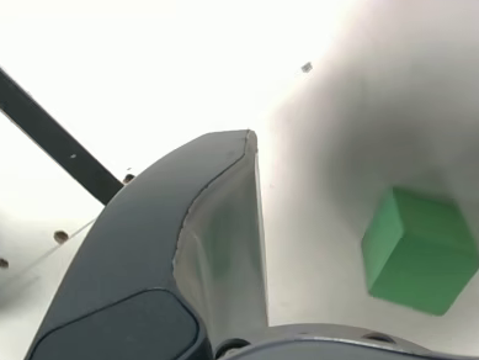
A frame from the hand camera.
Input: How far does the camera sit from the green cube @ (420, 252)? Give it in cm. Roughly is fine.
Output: roughly 21 cm
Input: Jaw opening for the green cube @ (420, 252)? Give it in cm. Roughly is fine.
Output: roughly 6 cm
